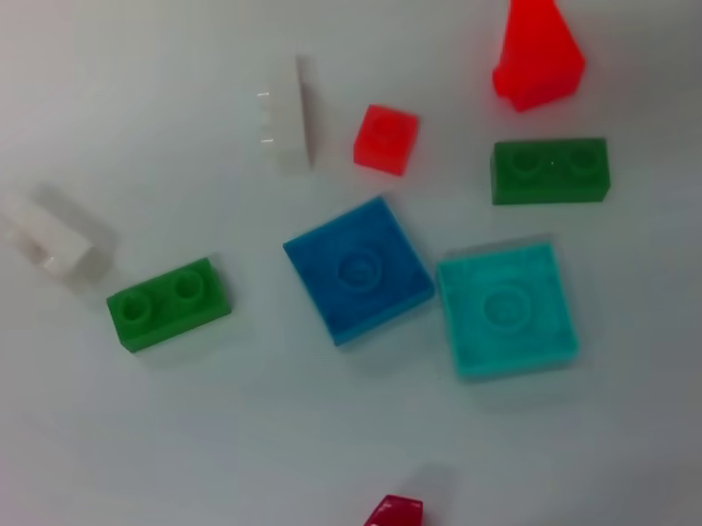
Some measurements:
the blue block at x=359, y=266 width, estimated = 3 cm
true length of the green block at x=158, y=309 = 3 cm
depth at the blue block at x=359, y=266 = 22 cm
